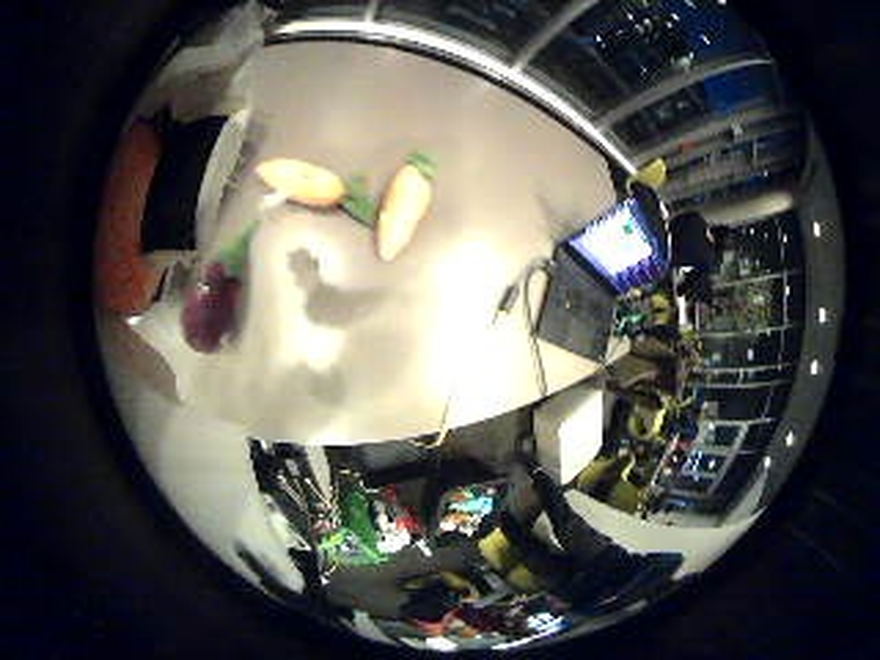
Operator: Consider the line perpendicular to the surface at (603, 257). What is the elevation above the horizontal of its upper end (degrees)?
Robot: 21
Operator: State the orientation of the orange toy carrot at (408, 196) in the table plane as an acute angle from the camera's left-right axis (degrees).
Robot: 73
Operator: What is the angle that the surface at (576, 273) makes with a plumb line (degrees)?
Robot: 89
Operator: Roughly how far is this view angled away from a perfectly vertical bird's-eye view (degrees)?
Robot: 21
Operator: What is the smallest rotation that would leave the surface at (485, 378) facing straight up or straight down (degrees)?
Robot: 0
